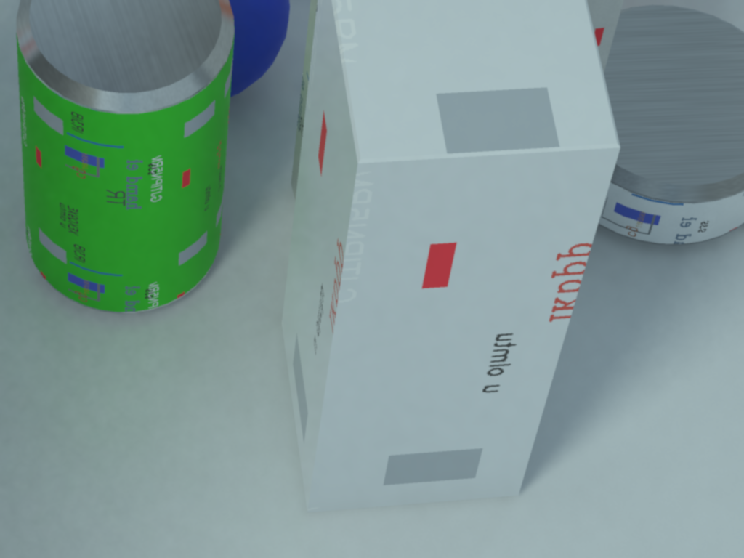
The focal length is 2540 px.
Q: What's the camera's distance to the box at pixel (439, 240)?
A: 27.2 inches
Q: Report the point-to-point distance between the can at pixel (124, 144) and the box at pixel (439, 240).
A: 4.9 inches
Q: Please tell me whether the can at pixel (124, 144) or the point at (409, 165) is farther from the camera.
A: the can at pixel (124, 144)
Q: What is the direct line distance between the point at (633, 99) and the point at (118, 73)?
A: 8.1 inches
Q: Can you tell how far the point at (405, 418) is from the camera?
A: 30.5 inches
